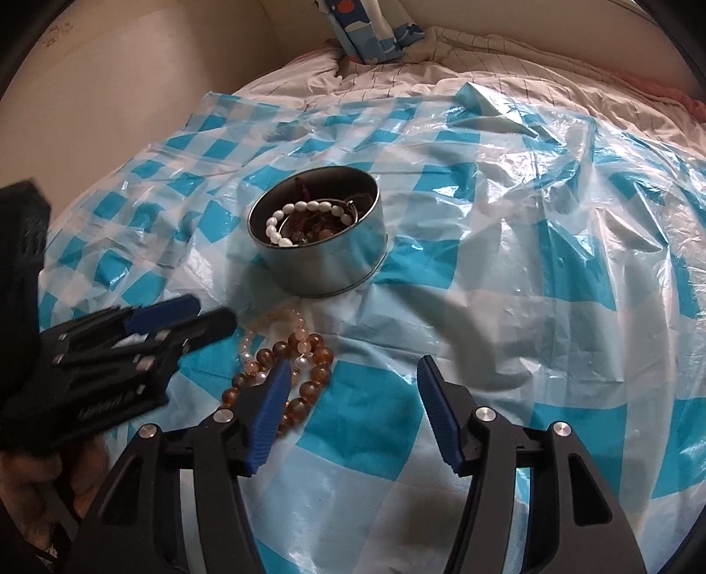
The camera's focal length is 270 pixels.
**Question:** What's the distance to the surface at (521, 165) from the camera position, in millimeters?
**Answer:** 209 mm

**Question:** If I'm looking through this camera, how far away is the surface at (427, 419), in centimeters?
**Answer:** 11.8 cm

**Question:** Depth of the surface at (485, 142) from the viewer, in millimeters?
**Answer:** 256 mm

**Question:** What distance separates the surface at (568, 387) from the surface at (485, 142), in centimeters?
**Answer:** 28.1 cm

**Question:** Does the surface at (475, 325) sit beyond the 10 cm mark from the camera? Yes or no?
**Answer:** yes

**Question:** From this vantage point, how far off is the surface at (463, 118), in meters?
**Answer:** 0.320 m

